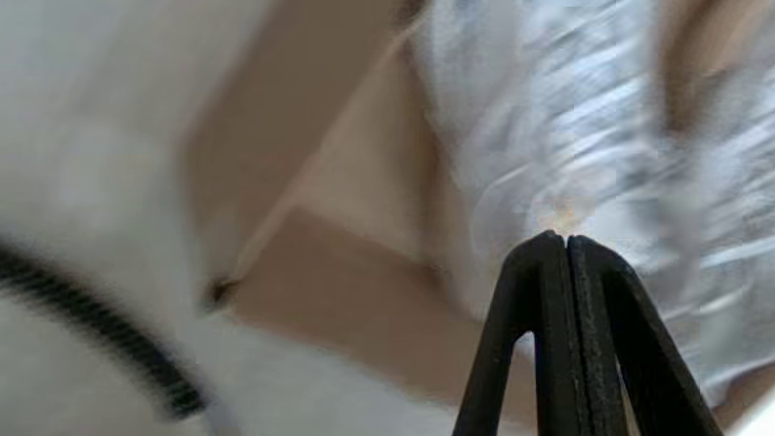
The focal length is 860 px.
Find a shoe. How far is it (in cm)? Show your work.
Position in the image: (533, 45)
Edges: (415, 67), (654, 67)
Apparent span = 654 - 415 = 239 px
Actual span ~ 11.6 cm
Depth = focal length * actual span / apparent span = 860 * 11.6 / 239 = 41.7 cm
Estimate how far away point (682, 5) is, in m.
0.482
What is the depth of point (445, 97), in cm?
42.2
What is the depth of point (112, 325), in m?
0.430
